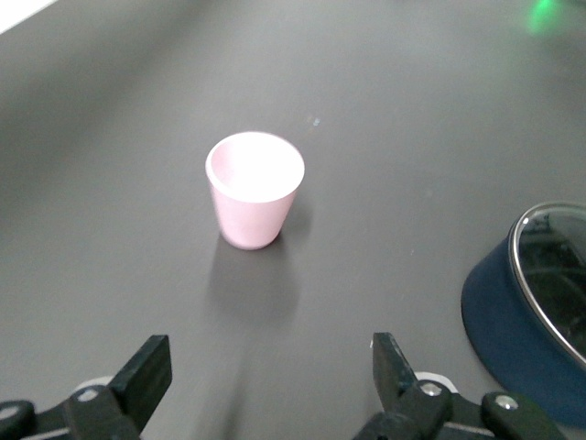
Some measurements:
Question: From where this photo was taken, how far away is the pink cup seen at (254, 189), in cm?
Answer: Around 32.5 cm

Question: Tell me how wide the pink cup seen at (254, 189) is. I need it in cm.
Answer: Around 7.1 cm

